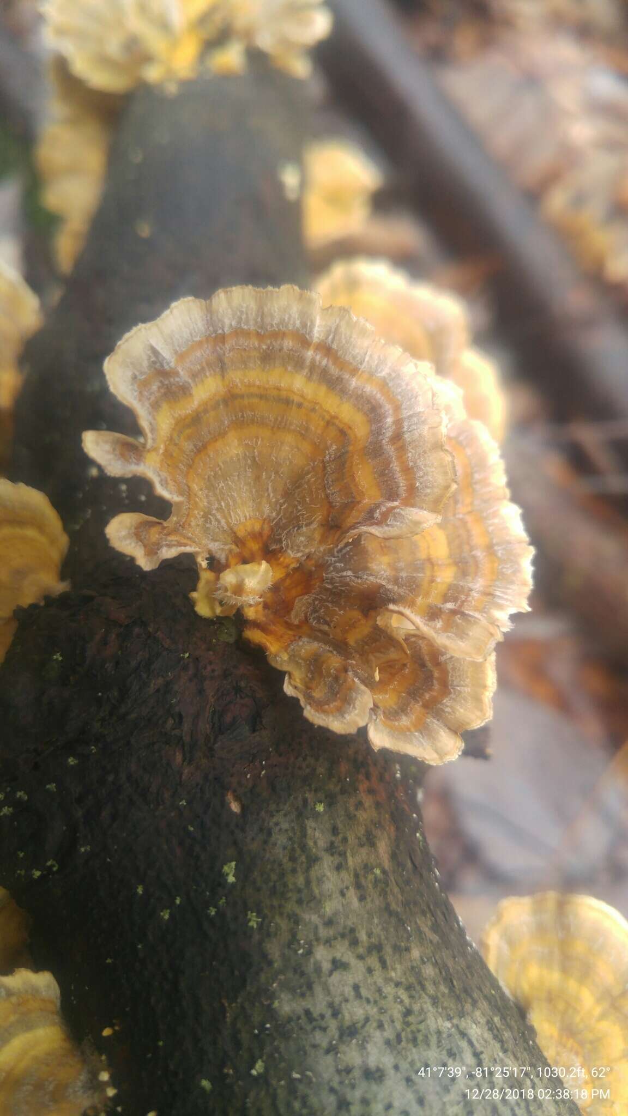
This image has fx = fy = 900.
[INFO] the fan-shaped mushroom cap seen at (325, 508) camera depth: 9.3 cm
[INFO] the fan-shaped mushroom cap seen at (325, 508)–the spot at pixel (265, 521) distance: 0.6 cm
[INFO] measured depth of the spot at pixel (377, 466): 9.1 cm
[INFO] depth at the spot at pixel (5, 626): 9.8 cm
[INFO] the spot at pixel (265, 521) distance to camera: 9.4 cm
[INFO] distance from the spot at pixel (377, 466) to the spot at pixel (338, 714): 2.5 cm
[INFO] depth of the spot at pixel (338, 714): 8.5 cm
